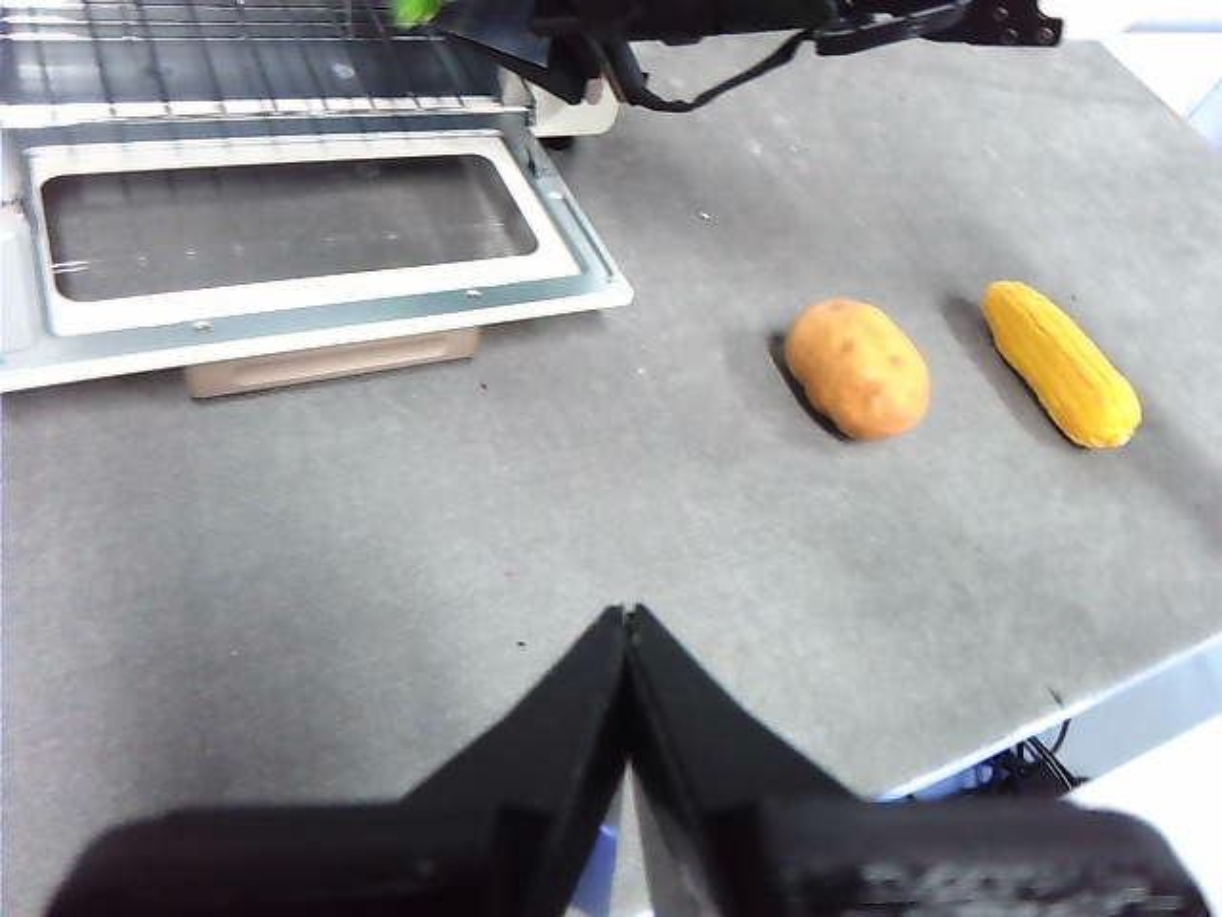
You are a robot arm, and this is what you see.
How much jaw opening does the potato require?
6.2 centimeters.
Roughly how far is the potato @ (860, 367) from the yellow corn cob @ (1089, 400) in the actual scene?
16.7 centimeters.
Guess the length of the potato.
8.9 centimeters.
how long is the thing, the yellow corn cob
13.5 centimeters.
